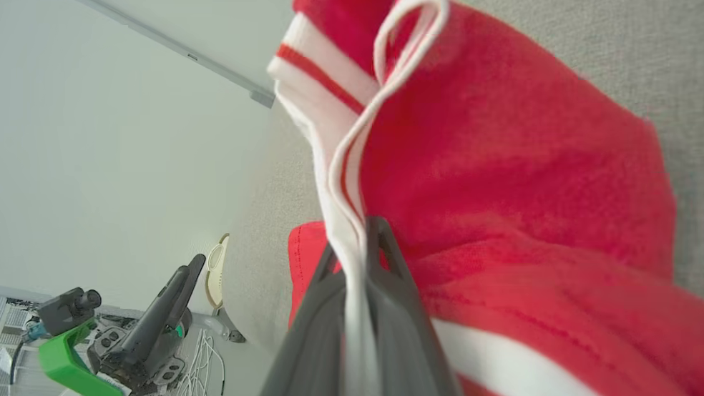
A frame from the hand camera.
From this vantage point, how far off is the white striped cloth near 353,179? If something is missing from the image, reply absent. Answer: approx. 9 cm
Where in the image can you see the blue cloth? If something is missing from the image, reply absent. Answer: absent
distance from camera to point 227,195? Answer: approx. 142 cm
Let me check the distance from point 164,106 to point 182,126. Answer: approx. 9 cm
